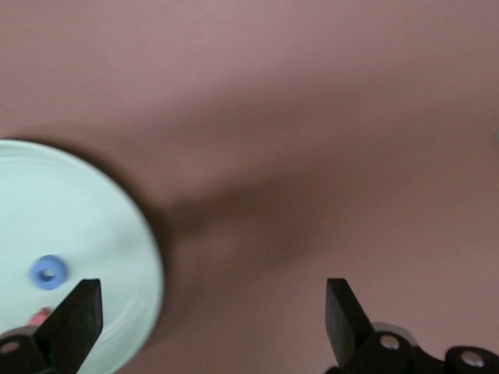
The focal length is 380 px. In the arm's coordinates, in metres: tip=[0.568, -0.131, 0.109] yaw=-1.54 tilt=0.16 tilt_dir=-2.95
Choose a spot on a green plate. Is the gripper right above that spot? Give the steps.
Green plate: pixel (8, 202)
Spot straight below the gripper: (220, 187)
Offset right in the image ≈ -0.152 m
Offset up in the image ≈ -0.004 m
Image right, in the arm's axes = (cos(yaw), sin(yaw)) = (cos(-1.54), sin(-1.54)) = (0.031, -1.000)
Image up, in the arm's axes = (-sin(yaw), cos(yaw)) = (1.000, 0.031)
Move = offset right × image right + offset up × image up = -0.152 × (0.031, -1.000) + (-0.004) × (1.000, 0.031) = (-0.009, 0.152) m
Target = tip + move = (0.568, -0.131) + (-0.009, 0.152) = (0.559, 0.021) m
Length of the move = √((-0.009)² + 0.152²) = 0.152 m
Lined up (within 0.02 m)? 0.152 ≥ 0.02, so no
